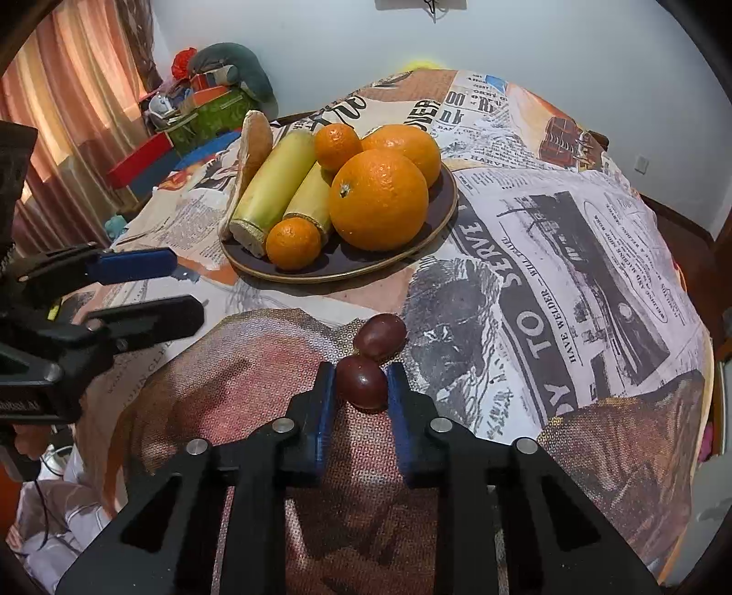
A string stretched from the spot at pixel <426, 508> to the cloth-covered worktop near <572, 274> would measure 16.1 centimeters.
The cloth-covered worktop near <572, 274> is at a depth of 14.5 centimeters.
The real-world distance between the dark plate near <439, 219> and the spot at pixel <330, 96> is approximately 153.6 centimeters.
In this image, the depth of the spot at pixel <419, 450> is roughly 7.1 centimeters.
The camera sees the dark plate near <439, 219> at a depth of 17.4 centimeters.
